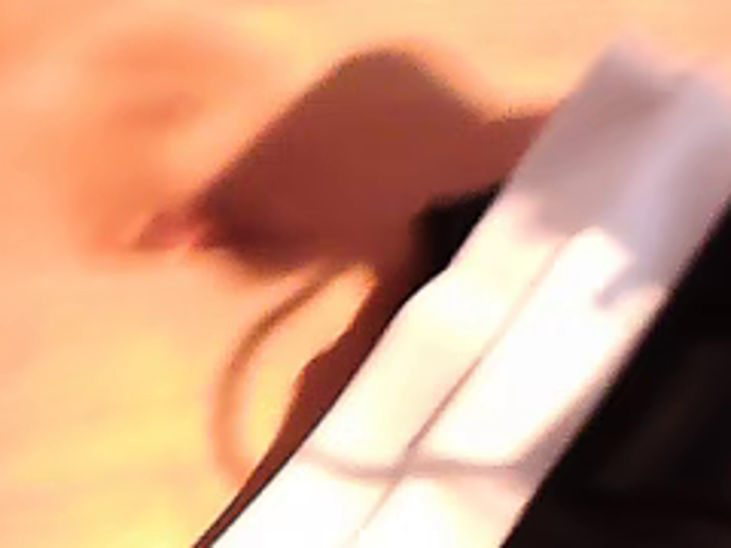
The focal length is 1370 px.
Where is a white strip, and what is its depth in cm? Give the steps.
Location: (592, 187)
Edge pixels: (361, 369), (518, 513)
Span in pixels = √((518 - 361)² + (513 - 369)²) = 213 px
Actual span ≈ 5.1 cm
Distance = focal length · actual span / span in pixels = 1370 · 5.1 / 213 = 32.8 cm
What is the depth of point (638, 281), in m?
0.321
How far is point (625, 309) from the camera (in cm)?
31.9
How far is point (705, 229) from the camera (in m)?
0.330
